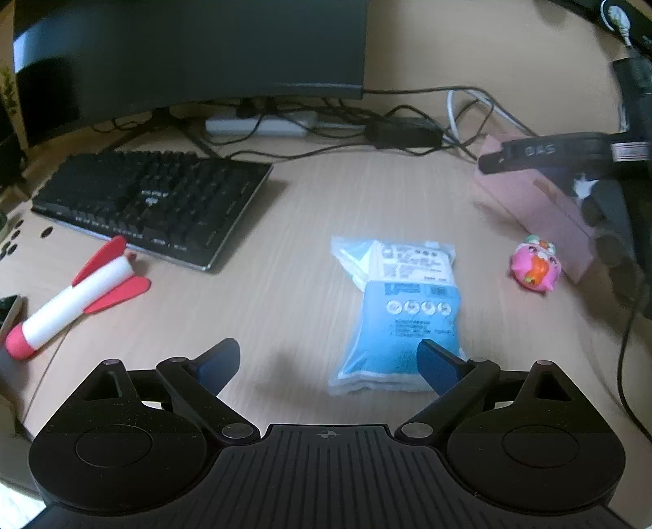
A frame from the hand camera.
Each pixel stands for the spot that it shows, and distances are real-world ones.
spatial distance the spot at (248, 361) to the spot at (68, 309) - 18.3 cm
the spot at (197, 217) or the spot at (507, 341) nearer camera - The spot at (507, 341)
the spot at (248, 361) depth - 20.4 cm
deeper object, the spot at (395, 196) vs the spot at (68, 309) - The spot at (395, 196)
